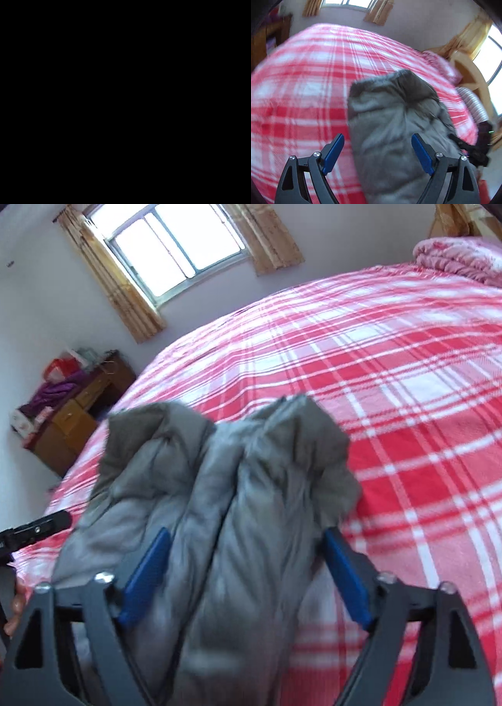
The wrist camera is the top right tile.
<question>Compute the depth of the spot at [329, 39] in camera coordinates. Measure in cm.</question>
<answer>Its depth is about 36.9 cm.</answer>
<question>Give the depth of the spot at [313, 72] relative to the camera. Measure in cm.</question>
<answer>20.7 cm or so.</answer>
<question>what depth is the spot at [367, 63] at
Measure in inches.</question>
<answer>Maybe 13.0 in.</answer>
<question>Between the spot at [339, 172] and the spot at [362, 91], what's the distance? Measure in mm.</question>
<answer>Roughly 154 mm in a straight line.</answer>
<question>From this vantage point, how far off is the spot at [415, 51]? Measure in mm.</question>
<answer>Maybe 1089 mm.</answer>
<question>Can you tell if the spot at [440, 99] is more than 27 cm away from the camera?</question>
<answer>yes</answer>
